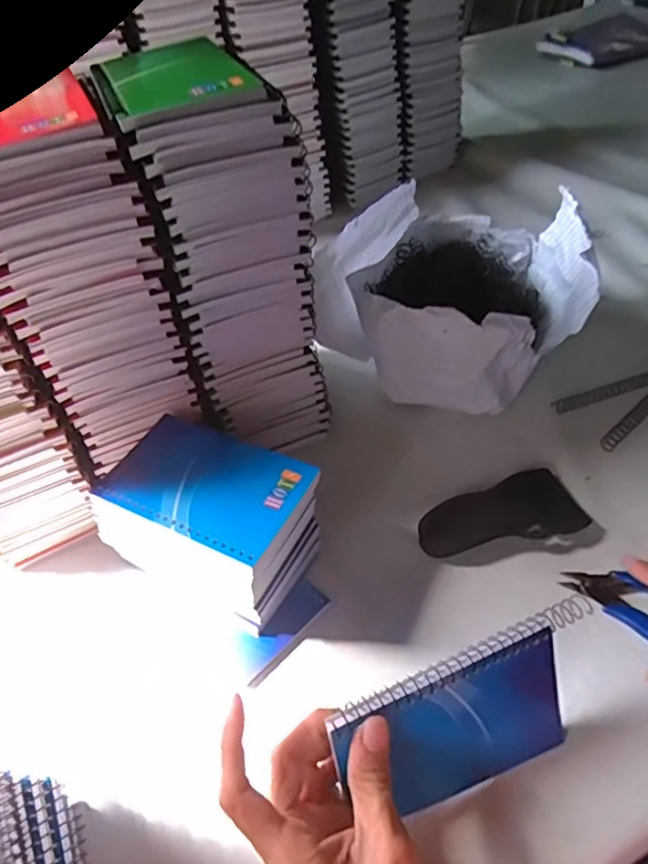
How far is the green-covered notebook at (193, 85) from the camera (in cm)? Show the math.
Edge pixels: (113, 114), (262, 78)
Actual span ~ 9.3 cm
Span in the image = sqrt((262 - 113)**2 + (114 - 78)**2) = 153 px
Focal length ~ 570 px
Distance = focal length * actual span / span in the image = 570 * 9.3 / 153 = 34.6 cm
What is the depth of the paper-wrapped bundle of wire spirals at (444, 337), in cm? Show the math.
Edge pixels: (363, 334), (600, 285)
Actual span ~ 22.5 cm
Span in the image = sqrt((600 - 363)**2 + (334 - 285)**2) = 242 px
Distance = focal length * actual span / span in the image = 570 * 22.5 / 242 = 53.0 cm
